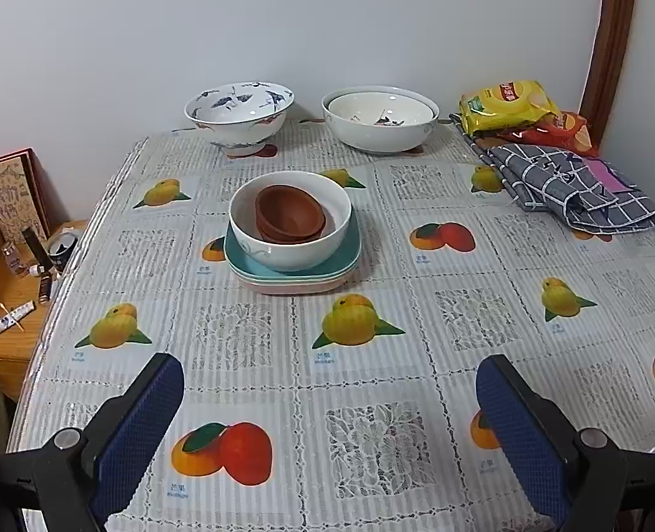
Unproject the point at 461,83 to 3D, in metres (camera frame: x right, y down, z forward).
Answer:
(0.266, -0.362, 0.671)

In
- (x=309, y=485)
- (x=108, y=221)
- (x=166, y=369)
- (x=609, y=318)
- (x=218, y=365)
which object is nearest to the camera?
(x=166, y=369)

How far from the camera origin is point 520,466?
0.080 meters

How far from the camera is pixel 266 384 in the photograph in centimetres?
31.7

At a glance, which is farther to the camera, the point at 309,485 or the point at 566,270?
the point at 566,270

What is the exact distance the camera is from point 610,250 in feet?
1.448

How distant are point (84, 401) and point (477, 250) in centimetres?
45.7

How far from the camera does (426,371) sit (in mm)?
327

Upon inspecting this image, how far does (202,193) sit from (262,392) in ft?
1.043

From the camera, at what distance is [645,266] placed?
0.418 metres

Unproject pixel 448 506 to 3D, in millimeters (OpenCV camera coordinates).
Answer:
(91, 183, 240)

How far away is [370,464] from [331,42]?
64.4 cm

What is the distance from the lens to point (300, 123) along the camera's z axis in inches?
26.71

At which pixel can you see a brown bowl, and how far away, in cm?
(288, 213), 39.9 cm

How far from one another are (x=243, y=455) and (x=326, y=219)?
0.802ft

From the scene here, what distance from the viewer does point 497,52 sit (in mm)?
627

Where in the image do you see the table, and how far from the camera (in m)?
(523, 318), 0.365 m

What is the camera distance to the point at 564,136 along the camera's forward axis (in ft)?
1.883

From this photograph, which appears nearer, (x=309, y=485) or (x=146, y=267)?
(x=309, y=485)
